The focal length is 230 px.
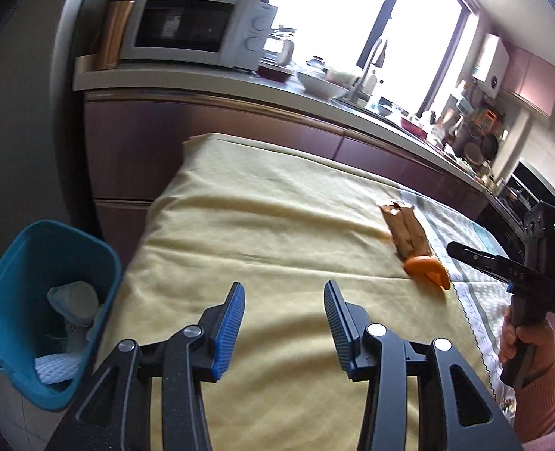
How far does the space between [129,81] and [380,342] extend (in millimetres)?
596

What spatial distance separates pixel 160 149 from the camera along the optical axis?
1.661 feet

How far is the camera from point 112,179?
509 millimetres

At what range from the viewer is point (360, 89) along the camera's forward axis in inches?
39.46

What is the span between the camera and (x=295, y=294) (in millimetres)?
179

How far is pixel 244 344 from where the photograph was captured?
5.22 inches

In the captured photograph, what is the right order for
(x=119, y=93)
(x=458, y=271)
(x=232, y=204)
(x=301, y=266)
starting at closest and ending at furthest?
(x=301, y=266) → (x=232, y=204) → (x=458, y=271) → (x=119, y=93)

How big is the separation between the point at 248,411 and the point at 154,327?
0.08 meters

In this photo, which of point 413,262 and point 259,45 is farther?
point 259,45

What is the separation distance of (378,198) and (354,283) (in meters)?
0.23

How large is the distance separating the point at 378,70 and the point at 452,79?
2.654 ft

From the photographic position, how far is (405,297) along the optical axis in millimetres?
214

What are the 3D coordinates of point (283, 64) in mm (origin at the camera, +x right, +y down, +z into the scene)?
(19, -662, 773)

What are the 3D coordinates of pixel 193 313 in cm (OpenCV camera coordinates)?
(-5.7, 5.9, 13.9)

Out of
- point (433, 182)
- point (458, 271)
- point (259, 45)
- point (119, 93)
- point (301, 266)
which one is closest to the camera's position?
point (301, 266)

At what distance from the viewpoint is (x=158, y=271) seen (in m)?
0.15

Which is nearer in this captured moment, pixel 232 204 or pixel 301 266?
pixel 301 266

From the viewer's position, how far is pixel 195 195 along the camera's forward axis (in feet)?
0.72

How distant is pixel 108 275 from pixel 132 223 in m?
0.48

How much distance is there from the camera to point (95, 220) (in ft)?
1.88

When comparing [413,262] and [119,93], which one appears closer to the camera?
[413,262]

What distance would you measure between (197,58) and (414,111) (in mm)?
1610

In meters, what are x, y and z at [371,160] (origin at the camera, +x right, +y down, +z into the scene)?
(0.319, -0.224, 0.716)
